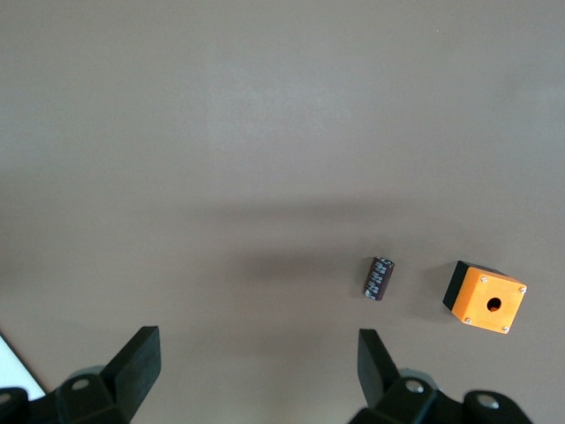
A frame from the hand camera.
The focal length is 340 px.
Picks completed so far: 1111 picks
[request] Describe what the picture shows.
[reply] A black two-fingered gripper is over a plain greyish surface holding a small dark cylinder with pale markings and an orange and black box-shaped item with a round hole.
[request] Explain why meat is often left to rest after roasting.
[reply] Resting lets the meat hold on to more of its juices when it is carved.
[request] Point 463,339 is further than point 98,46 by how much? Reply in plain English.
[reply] The difference in camera distance, point 463,339 minus point 98,46, is 0.082 meters.
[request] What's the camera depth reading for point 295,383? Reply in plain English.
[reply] Along the camera's viewing axis, point 295,383 is 0.572 meters out.
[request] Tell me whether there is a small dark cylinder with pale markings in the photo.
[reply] Yes, there is.
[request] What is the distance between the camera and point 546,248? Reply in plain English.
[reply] Point 546,248 has a depth from the camera of 0.529 meters.
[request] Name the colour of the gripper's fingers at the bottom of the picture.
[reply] The gripper's fingers are black.
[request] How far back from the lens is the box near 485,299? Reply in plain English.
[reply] The box near 485,299 appears at a camera distance of 0.480 meters.
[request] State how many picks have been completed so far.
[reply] 1111 picks
